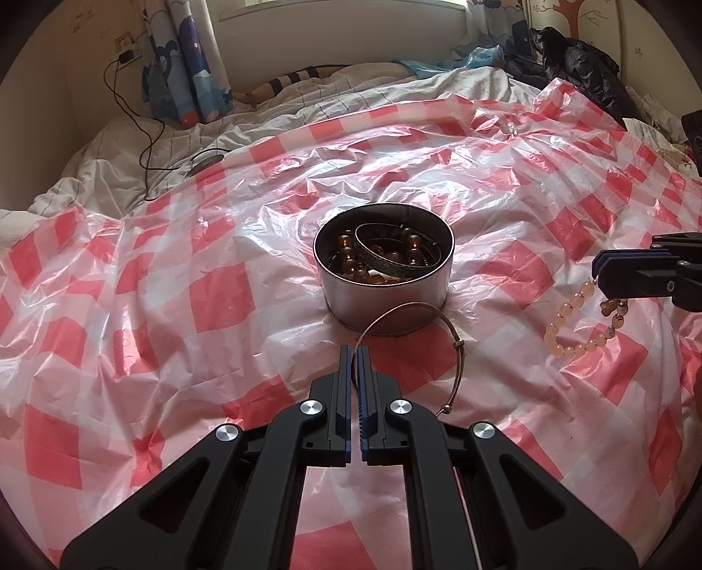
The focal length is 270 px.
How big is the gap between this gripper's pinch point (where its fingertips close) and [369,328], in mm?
50

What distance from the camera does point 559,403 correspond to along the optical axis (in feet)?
0.40

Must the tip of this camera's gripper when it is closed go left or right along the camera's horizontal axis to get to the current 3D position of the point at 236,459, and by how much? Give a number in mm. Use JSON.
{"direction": "left", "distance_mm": 30}

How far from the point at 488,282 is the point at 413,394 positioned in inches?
4.14

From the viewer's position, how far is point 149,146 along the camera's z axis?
1.633 feet

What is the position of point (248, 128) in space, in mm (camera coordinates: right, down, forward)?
(-262, -408, 584)

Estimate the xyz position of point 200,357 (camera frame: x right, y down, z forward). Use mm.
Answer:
(-109, 53, 173)

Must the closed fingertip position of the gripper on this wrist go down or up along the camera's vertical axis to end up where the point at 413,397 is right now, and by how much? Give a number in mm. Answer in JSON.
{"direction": "down", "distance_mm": 33}

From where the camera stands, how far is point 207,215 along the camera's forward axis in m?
0.30

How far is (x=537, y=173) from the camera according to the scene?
0.27 meters

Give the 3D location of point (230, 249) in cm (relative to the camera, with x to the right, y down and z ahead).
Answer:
(-11.1, -3.3, 23.5)

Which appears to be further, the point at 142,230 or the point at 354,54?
the point at 354,54

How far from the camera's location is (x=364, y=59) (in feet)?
2.62

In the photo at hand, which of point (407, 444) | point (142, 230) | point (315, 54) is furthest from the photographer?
point (315, 54)

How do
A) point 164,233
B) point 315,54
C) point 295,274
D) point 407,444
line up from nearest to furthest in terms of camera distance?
point 407,444 < point 295,274 < point 164,233 < point 315,54

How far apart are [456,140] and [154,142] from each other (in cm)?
73.2

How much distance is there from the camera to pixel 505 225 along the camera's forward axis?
0.22 m

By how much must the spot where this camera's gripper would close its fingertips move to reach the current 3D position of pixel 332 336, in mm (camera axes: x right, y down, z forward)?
(-11, 0, 52)

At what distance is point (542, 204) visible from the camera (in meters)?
0.23

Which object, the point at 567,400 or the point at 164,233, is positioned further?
the point at 164,233

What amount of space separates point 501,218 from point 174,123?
83.8 cm

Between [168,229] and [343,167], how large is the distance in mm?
266

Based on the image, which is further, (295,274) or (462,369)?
(295,274)

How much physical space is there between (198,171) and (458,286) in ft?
1.72

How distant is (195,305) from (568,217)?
1.248 ft

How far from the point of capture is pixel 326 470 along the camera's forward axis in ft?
0.41

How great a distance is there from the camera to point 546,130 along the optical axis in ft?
1.40
